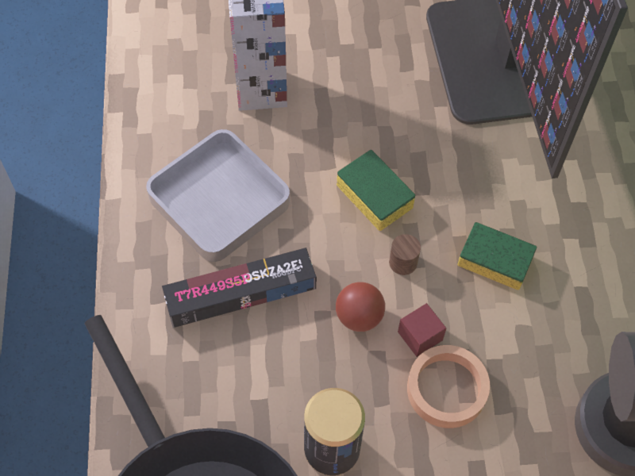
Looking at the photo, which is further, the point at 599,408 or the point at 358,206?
the point at 358,206

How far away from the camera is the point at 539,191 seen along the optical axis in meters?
1.38

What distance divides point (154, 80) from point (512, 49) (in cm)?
50.4

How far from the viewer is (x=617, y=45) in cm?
150.5

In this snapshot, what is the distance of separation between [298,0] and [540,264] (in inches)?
21.50

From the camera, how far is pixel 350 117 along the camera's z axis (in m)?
1.44

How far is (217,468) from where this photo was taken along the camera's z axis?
1.19 m

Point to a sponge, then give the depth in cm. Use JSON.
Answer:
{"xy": [497, 255], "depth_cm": 130.2}

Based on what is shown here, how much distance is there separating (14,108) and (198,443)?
4.380 ft

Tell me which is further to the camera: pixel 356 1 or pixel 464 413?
pixel 356 1

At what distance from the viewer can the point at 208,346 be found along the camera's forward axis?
1.27 meters

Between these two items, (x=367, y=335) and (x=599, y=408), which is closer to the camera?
(x=599, y=408)

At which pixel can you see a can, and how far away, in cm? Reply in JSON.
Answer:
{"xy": [333, 431], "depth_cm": 109.5}

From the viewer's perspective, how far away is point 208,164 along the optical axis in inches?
54.89

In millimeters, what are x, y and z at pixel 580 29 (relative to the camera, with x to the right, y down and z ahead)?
(290, -229, 1128)

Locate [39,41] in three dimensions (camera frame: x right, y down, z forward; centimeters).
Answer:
(-64.5, -45.5, 237.4)

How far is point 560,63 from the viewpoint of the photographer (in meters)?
1.21

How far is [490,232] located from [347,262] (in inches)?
7.45

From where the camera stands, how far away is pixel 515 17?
1355 mm
